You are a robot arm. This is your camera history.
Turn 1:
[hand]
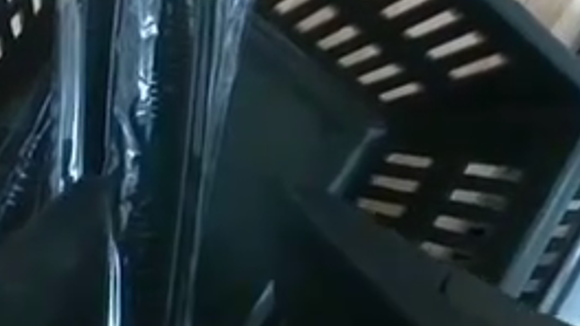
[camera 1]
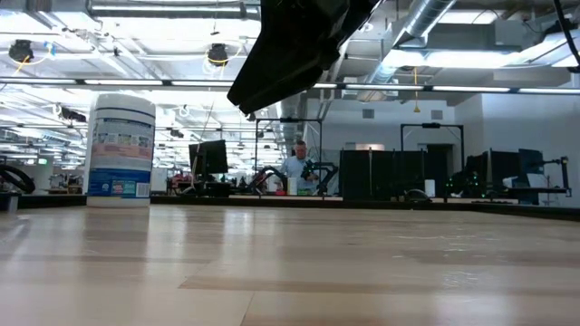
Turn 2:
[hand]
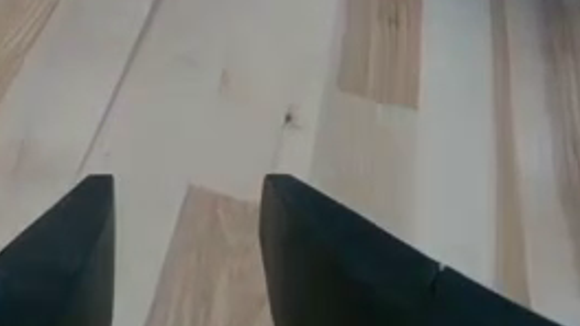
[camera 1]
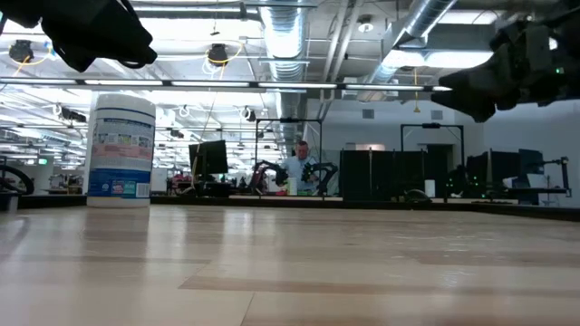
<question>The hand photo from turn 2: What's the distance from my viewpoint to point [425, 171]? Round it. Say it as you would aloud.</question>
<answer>thirty-two centimetres</answer>
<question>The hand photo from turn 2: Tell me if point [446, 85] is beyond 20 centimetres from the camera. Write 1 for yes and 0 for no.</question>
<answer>1</answer>
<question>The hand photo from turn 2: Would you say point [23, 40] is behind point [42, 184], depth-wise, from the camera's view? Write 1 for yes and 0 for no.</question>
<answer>1</answer>
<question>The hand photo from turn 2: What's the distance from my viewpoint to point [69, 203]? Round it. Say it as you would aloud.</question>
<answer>nine centimetres</answer>
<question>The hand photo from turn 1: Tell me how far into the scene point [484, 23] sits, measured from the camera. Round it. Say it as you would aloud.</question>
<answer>fifteen centimetres</answer>
